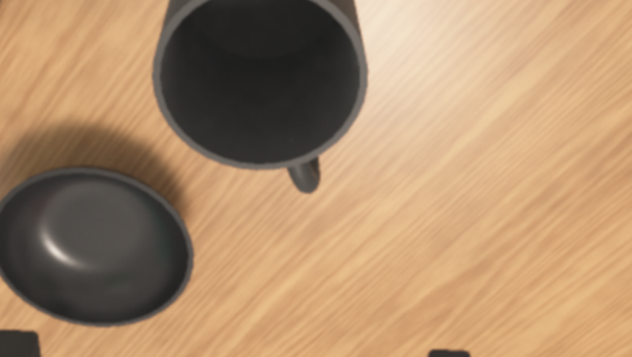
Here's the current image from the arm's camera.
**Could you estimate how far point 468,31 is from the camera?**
40.3 cm

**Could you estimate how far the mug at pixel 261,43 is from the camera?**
39.6 cm

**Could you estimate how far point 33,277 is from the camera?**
45.9 cm

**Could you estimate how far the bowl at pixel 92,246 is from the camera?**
46.4 cm

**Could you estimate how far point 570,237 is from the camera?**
47.8 cm

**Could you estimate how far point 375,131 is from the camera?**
43.3 cm

